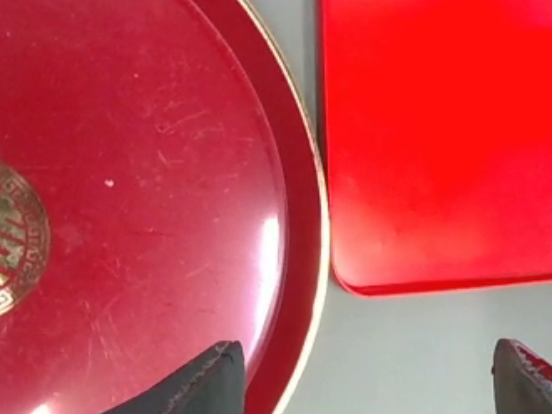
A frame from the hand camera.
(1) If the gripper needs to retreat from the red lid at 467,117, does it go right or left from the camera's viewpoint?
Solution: left
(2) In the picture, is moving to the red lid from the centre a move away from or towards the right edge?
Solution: towards
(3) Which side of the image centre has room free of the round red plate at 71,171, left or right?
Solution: right
